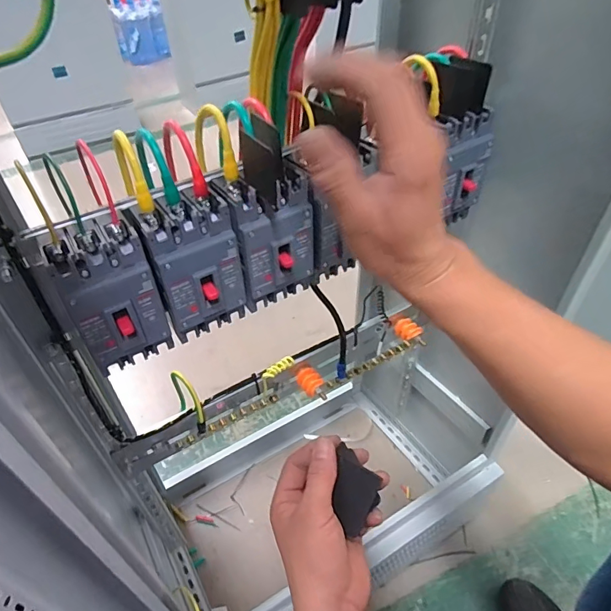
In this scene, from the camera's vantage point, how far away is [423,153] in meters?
0.276

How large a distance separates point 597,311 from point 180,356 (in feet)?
3.398

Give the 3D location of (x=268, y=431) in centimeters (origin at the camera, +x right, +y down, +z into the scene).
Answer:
(-9.3, 30.6, 103.0)

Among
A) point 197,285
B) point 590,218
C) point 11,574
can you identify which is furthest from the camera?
point 590,218

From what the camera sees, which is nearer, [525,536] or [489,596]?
[489,596]

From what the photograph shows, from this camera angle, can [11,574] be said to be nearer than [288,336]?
Yes

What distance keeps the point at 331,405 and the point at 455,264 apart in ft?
2.696

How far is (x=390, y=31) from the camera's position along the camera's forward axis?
0.636 meters

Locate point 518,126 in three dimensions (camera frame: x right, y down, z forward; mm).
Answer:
(257, -217, 588)

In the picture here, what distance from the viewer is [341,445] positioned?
0.392 metres

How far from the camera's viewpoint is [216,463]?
0.974 metres

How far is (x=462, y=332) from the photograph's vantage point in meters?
0.323

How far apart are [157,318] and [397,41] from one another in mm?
529

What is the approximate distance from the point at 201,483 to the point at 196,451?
3.36 inches

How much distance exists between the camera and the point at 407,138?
0.865 ft

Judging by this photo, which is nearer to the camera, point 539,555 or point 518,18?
point 518,18

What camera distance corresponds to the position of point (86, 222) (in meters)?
0.368

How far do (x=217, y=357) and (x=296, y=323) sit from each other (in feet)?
0.903

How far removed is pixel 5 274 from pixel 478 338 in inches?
14.82

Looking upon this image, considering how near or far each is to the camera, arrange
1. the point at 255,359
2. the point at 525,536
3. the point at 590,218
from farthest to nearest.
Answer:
the point at 255,359
the point at 525,536
the point at 590,218

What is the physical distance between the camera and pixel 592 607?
587 mm

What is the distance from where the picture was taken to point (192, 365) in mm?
1187

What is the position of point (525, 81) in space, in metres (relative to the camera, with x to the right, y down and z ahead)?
(0.251, -0.258, 0.560)
